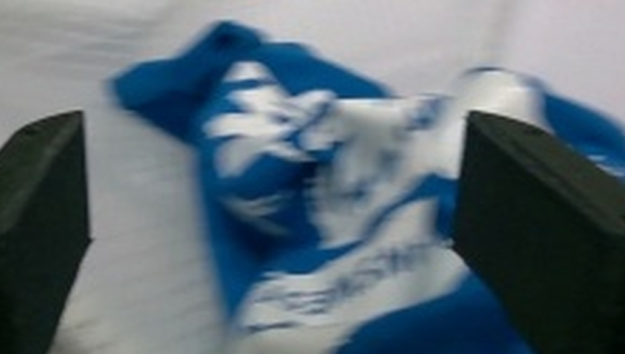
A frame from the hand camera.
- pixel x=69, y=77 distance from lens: 9.9 inches
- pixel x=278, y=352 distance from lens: 5.5 inches
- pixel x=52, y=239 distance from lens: 3.1 inches
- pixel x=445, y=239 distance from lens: 5.0 inches
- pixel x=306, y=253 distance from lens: 6.3 inches
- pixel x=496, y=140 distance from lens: 3.7 inches
